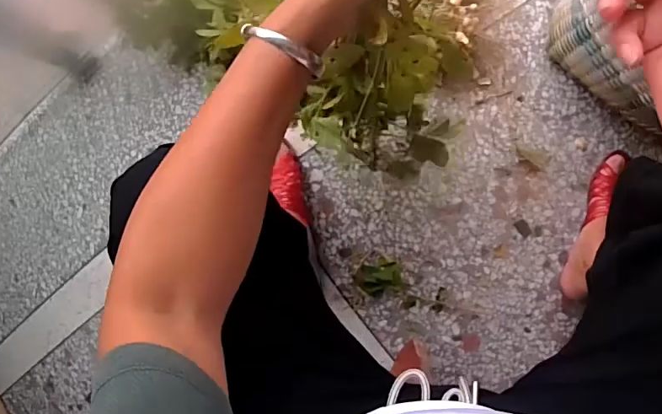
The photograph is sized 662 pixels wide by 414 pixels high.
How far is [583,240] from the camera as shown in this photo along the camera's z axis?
675 millimetres

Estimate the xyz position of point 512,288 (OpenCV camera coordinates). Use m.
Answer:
(0.270, 0.128, 0.747)

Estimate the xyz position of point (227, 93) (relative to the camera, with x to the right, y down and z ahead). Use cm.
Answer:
(-5.9, -6.1, 28.3)

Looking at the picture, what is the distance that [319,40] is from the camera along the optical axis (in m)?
0.308

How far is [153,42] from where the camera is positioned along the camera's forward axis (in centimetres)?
77.1

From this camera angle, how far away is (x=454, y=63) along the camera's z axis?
0.430 m

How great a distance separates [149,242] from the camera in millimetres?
273

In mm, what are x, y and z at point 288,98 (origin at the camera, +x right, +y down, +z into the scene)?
(-26, -63, 305)

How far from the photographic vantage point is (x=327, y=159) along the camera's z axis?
76.2 centimetres

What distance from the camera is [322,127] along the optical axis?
1.647 feet

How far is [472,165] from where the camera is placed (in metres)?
0.739

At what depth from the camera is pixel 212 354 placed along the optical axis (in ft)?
0.941
